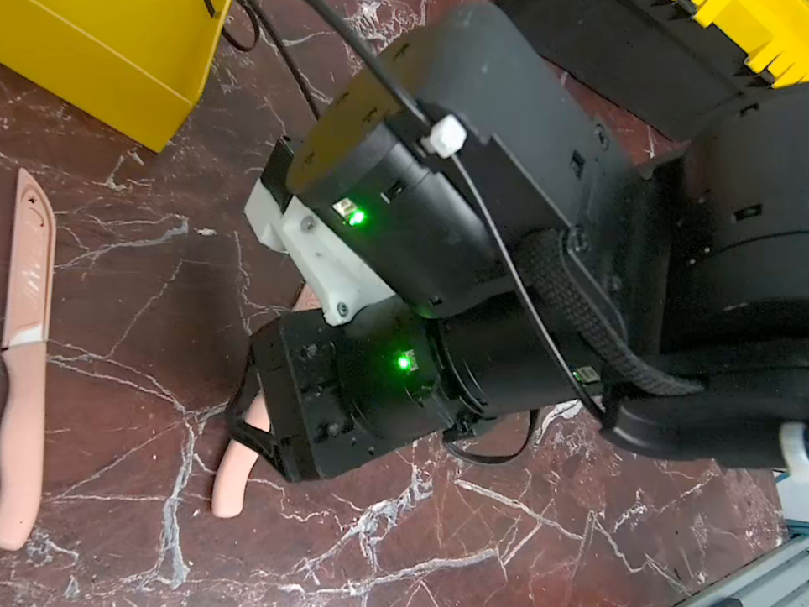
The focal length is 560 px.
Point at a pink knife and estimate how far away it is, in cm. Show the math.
Position in the image: (12, 521)
Opposite edges: (10, 549), (41, 189)
Apparent size = √((41 − 10)² + (549 − 189)²) = 361 px
Physical size ≈ 16.3 cm
Depth = focal length × physical size ÷ apparent size = 560 × 16.3 ÷ 361 = 25.3 cm
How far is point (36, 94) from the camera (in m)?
0.305
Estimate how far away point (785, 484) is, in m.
0.711
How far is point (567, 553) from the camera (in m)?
0.455
